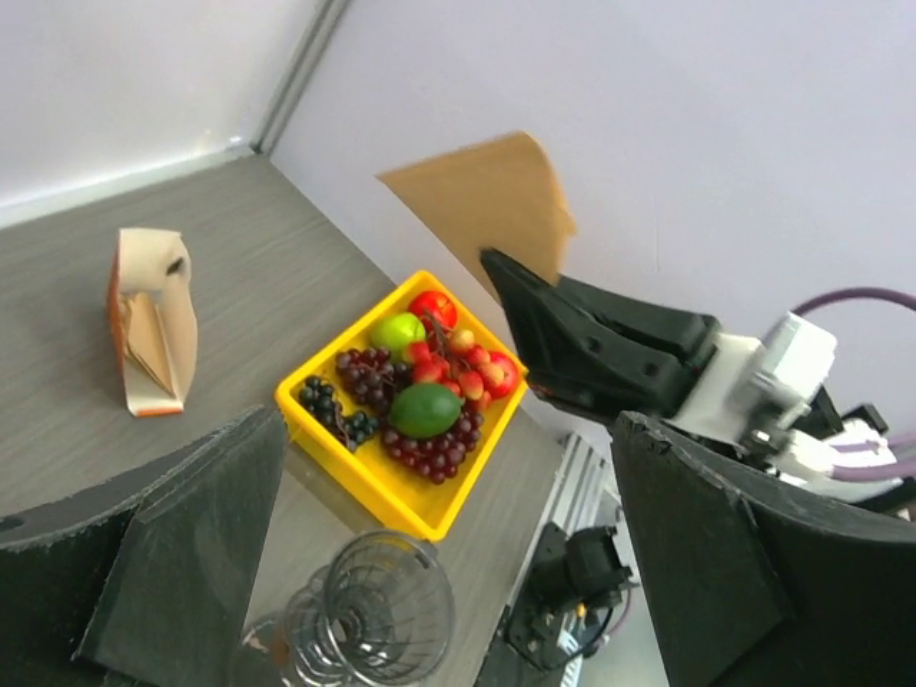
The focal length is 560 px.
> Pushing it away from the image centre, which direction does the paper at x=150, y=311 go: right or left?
Left.
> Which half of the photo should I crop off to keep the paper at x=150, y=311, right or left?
Right.
